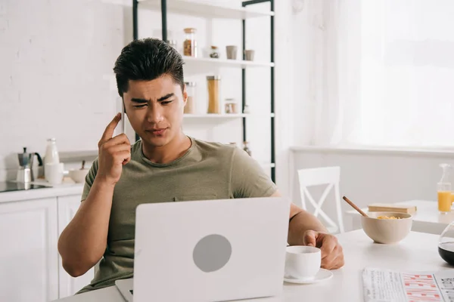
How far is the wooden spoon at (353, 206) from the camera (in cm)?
164.8
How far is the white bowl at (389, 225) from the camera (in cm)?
160.2
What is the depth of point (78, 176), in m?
2.805
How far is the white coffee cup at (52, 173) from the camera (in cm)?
270.9
